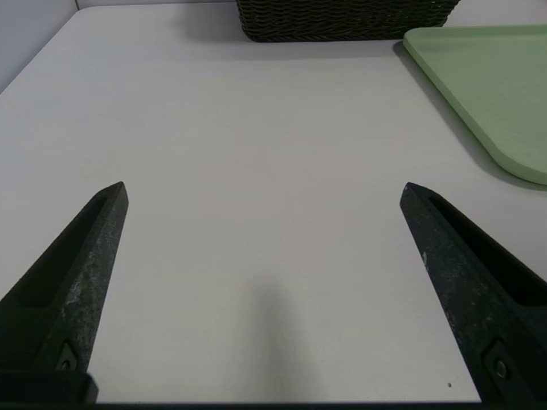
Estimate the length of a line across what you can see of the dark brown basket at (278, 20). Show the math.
True size ≈ 23.1 cm
Edge pixels: (240, 20), (445, 20)
Size in the image = 445 - 240 = 205 px
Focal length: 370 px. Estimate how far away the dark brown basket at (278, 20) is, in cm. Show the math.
Distance from the camera = focal length * true size / size in the image = 370 * 23.1 / 205 = 41.7 cm
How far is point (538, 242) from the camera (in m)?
0.220
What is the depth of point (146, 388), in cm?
17.3
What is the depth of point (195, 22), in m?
0.488
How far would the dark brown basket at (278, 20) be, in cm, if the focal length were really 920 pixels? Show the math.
Distance from the camera = focal length * true size / size in the image = 920 * 23.1 / 205 = 103.7 cm
